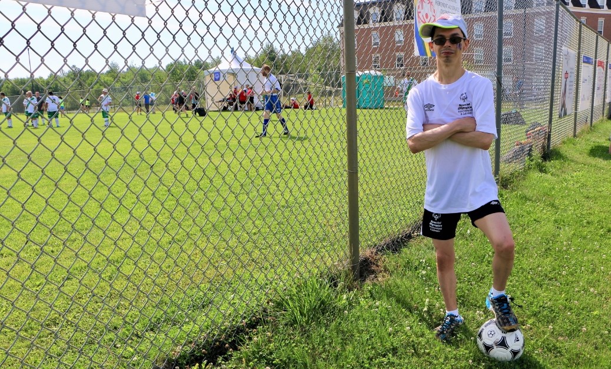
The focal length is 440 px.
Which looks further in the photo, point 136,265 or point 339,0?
point 339,0

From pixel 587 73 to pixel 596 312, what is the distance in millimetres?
10049

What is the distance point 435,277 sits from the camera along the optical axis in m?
3.64

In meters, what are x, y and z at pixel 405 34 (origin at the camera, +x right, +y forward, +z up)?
(1.01, 4.39, 1.51)

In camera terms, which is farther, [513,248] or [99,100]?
[513,248]

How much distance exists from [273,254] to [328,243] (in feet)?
2.17

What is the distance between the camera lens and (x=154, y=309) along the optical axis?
10.4 feet

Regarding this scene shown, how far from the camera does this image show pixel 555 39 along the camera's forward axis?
7.73 metres

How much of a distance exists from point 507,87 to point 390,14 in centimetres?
314

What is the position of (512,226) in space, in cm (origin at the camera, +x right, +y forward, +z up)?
(221, 464, -45)

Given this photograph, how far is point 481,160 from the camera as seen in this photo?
268cm

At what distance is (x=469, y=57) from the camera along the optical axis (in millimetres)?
5641

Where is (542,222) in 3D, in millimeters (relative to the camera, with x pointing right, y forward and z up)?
(2617, 4812, -417)

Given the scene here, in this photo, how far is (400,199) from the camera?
5457mm

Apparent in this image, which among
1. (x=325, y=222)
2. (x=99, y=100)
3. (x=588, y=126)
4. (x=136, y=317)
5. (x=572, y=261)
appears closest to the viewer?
(x=99, y=100)

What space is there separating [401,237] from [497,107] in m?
2.41

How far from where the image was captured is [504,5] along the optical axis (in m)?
5.91

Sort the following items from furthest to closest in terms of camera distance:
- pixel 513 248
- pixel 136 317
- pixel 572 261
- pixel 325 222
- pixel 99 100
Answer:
1. pixel 325 222
2. pixel 572 261
3. pixel 136 317
4. pixel 513 248
5. pixel 99 100

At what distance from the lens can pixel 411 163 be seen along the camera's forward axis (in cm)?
743

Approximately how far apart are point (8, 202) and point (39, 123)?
3.51 metres

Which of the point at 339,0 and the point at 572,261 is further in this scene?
the point at 572,261

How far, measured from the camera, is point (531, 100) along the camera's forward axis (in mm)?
7457

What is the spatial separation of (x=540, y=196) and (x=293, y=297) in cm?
412
